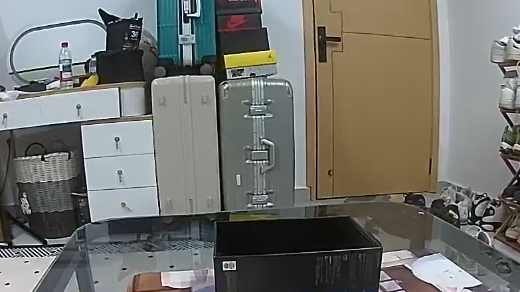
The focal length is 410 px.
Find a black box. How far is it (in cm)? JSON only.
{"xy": [304, 266], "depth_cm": 39.9}
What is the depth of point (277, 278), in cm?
40.0
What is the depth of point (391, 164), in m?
2.50
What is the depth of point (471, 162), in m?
2.23
